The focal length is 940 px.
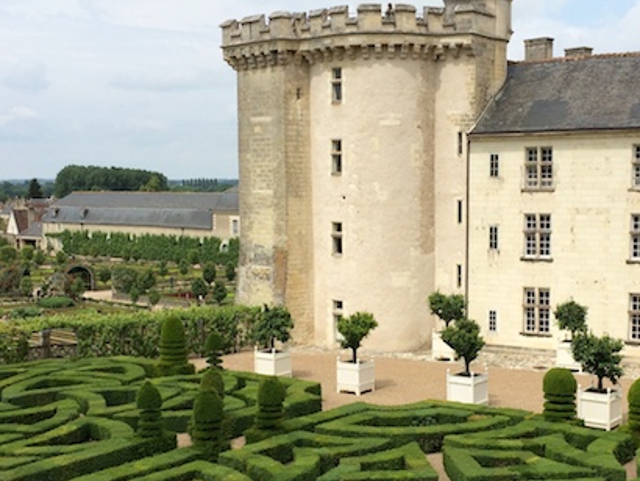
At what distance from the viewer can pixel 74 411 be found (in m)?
24.8

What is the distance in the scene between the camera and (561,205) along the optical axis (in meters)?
34.7

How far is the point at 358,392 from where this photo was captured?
29.8m

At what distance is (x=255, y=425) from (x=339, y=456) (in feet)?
9.85

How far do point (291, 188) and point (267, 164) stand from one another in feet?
4.74

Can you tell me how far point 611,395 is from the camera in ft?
78.3

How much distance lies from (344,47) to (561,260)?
38.7 ft

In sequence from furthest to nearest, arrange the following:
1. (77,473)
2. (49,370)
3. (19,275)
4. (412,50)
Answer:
1. (19,275)
2. (412,50)
3. (49,370)
4. (77,473)

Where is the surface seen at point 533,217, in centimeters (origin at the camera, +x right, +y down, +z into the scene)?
(815, -87, 3550)

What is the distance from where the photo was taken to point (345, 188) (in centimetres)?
3778

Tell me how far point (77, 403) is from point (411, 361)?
46.3 ft

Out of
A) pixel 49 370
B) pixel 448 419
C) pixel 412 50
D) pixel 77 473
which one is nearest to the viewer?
pixel 77 473

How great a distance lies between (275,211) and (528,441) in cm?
1984

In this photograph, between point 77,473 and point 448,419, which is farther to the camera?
point 448,419

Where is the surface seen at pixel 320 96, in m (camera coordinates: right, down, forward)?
(0.05, -5.84, 38.44)

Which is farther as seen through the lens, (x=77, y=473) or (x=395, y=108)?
(x=395, y=108)

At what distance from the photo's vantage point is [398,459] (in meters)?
20.6

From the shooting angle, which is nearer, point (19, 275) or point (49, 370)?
point (49, 370)

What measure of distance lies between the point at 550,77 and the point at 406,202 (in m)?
7.57

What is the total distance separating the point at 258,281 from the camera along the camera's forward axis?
39.9m

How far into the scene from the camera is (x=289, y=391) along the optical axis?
1076 inches

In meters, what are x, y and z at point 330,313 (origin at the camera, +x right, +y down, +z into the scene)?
(0.43, 3.00, 38.69)

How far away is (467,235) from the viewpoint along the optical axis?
37074 mm
